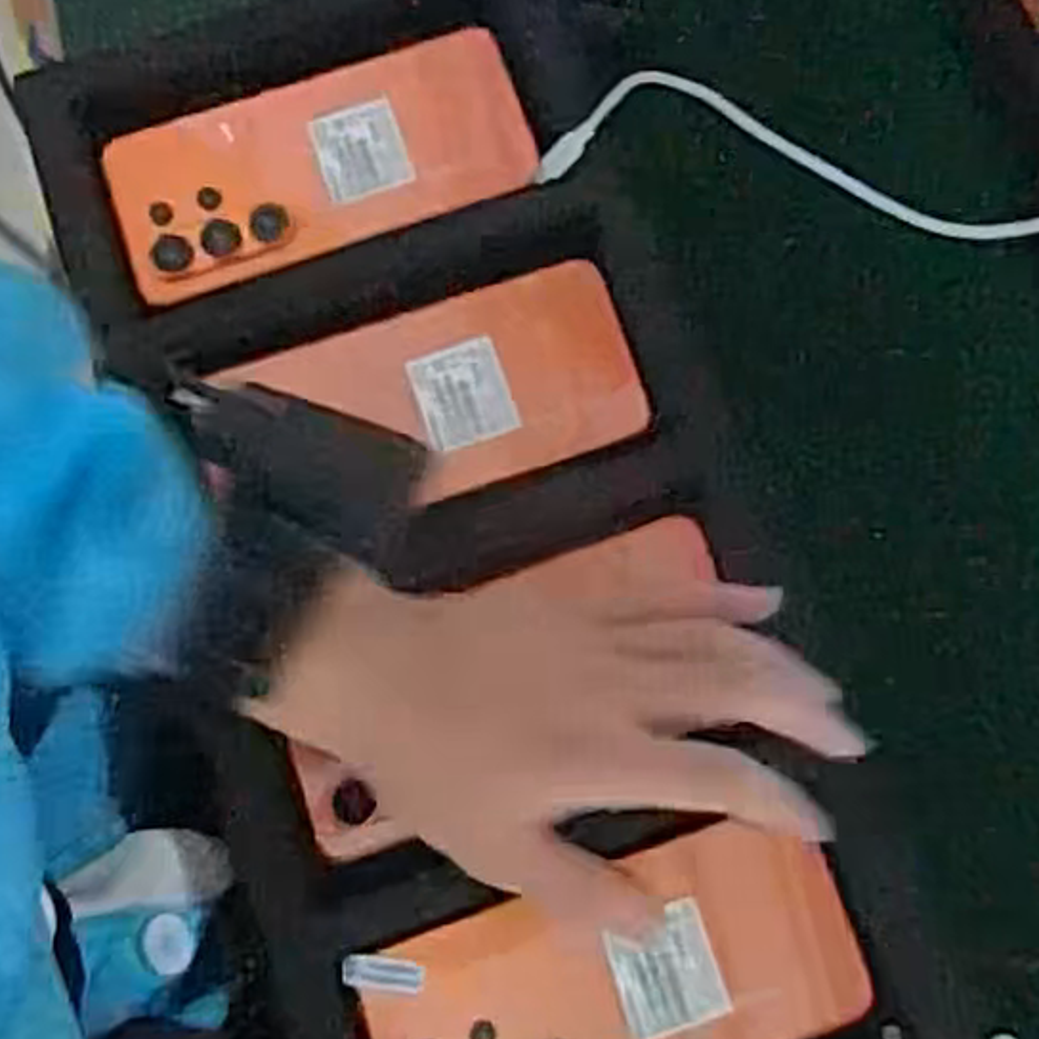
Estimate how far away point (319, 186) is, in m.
0.520
